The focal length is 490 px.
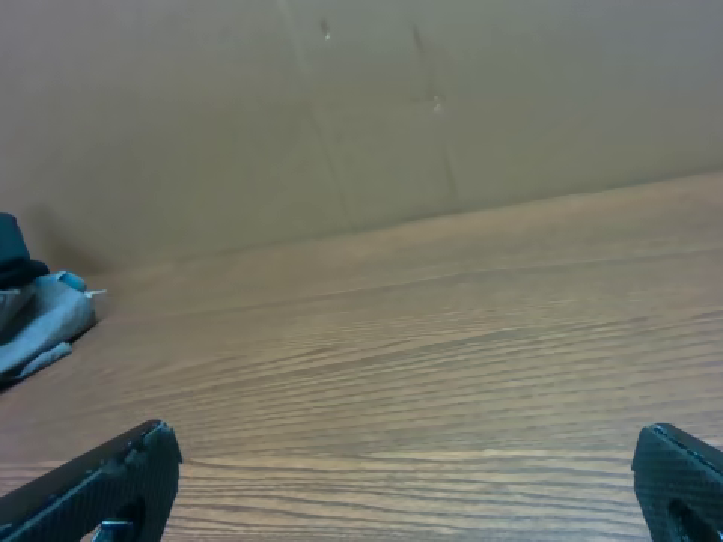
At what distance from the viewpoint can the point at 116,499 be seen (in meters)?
0.080

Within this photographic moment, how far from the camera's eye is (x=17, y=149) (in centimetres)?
73.7

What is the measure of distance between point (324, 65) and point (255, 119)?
116 mm

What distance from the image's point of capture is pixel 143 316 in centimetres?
63.4

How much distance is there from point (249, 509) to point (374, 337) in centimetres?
17.5

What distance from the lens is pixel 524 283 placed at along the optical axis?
444 mm

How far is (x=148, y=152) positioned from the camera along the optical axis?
2.263ft

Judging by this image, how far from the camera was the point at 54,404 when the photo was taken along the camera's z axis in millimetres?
510

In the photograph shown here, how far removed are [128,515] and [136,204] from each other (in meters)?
0.727

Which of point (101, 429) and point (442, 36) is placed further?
point (442, 36)

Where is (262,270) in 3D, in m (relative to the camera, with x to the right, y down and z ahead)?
(-0.127, -0.001, 0.653)

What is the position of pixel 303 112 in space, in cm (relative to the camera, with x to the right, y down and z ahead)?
(-7.0, -19.6, 61.0)

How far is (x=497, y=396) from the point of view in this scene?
0.335 m

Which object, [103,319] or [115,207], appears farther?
[115,207]

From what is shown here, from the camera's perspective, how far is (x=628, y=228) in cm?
47.2

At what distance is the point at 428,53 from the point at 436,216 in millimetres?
199

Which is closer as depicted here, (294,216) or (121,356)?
(121,356)

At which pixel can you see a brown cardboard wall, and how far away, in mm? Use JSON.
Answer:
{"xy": [378, 104], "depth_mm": 583}
